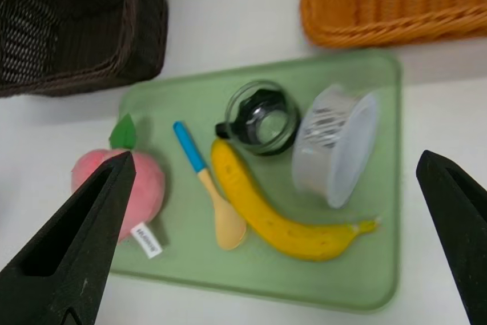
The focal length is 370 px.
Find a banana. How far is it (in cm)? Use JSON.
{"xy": [314, 243], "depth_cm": 35.4}
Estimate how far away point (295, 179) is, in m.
0.33
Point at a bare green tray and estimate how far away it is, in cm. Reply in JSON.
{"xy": [350, 283], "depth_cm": 36.1}
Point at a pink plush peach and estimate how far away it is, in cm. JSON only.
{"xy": [147, 193], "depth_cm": 42.8}
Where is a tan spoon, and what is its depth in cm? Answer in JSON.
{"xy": [230, 224], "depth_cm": 42.5}
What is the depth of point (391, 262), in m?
0.35
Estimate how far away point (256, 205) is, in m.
0.39
